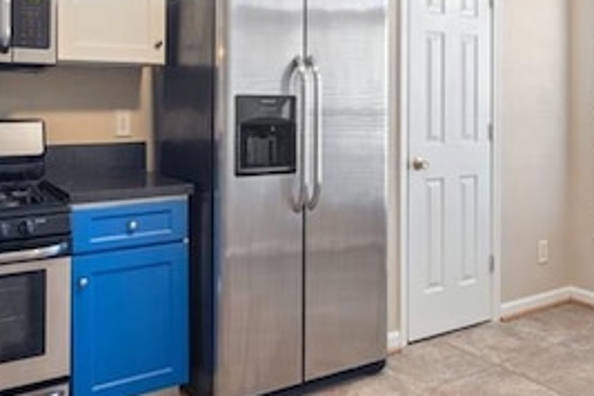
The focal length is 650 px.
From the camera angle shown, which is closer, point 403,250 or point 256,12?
point 256,12

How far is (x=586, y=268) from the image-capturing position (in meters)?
4.18

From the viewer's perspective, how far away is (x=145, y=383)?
2.86 meters

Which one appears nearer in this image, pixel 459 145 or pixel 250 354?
pixel 250 354

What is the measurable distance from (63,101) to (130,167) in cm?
45

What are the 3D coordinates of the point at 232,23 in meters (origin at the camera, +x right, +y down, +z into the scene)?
(-0.26, -0.72, 2.61)

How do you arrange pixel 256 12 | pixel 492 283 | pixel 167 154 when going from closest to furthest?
pixel 256 12 → pixel 167 154 → pixel 492 283

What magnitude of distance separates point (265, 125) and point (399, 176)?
99cm

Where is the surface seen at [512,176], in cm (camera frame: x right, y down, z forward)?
(133, -14, 393)

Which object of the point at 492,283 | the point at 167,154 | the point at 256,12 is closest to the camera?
the point at 256,12

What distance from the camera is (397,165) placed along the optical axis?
11.3ft

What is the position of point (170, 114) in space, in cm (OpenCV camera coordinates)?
(-60, -41, 312)

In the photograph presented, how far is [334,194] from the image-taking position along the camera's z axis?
2975 millimetres

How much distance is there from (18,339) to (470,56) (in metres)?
2.64

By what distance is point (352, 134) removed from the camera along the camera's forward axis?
117 inches

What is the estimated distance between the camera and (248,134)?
274 centimetres

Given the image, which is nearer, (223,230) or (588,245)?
(223,230)

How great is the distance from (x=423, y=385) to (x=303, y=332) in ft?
2.09

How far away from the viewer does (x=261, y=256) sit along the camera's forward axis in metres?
2.83

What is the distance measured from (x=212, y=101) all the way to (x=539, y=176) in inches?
92.4

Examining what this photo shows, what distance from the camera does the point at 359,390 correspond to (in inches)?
122

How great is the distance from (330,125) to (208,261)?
0.79 m

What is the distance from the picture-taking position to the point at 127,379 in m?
2.82
